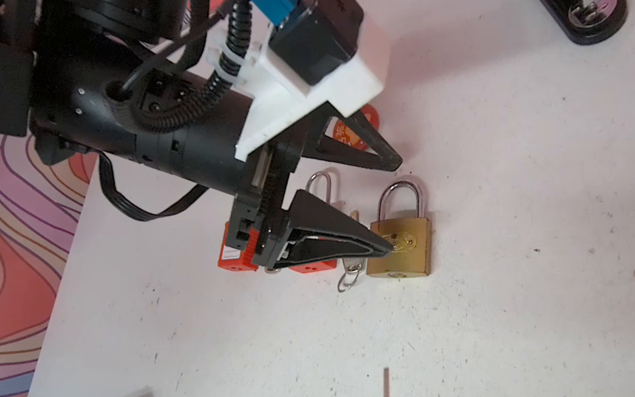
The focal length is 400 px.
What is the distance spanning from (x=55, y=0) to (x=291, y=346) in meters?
0.258

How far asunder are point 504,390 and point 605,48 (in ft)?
0.724

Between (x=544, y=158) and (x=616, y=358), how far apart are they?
4.95 inches

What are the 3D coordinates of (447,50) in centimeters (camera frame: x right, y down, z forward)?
(11.3, -11.6, 33.9)

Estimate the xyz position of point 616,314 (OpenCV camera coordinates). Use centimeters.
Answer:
(16.6, 6.0, 19.2)

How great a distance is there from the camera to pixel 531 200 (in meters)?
0.246

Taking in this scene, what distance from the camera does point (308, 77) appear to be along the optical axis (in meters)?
0.189

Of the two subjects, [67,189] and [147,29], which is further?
[67,189]

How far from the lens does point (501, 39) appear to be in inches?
12.07

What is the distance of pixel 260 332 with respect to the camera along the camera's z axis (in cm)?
37.2

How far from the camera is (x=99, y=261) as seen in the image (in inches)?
25.22

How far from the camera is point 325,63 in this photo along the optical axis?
7.09 inches

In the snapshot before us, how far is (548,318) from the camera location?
214mm

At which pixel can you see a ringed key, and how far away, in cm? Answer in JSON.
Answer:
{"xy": [350, 273], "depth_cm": 32.4}

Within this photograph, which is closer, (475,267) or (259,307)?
(475,267)

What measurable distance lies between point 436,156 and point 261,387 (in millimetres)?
240

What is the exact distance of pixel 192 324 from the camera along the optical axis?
444 millimetres

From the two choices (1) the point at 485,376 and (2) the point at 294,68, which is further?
(1) the point at 485,376
